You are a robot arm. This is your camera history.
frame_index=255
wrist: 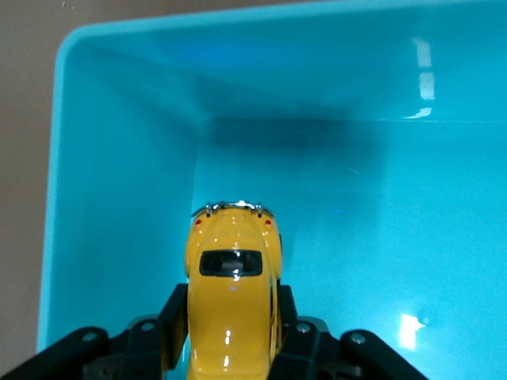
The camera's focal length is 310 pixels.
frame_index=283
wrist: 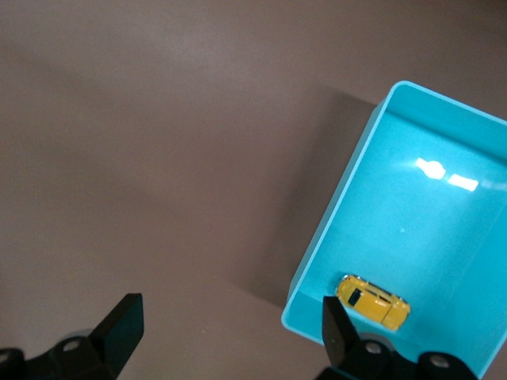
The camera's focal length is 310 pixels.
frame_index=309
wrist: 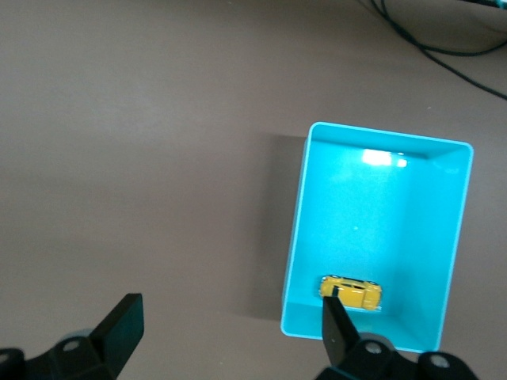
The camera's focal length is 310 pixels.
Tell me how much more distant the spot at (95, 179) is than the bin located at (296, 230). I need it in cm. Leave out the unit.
10.3
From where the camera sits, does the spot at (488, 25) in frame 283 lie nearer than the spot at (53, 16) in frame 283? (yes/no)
yes
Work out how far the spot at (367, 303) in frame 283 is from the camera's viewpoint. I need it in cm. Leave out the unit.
43.0
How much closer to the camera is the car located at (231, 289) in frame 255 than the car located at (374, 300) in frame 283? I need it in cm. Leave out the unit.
29.6
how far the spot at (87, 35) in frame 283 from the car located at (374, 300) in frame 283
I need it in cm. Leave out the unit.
57.6
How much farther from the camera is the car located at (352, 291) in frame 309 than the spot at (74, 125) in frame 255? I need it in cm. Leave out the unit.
39.4
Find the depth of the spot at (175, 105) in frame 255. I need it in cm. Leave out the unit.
18.7
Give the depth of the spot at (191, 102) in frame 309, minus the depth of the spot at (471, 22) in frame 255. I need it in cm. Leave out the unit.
43.4
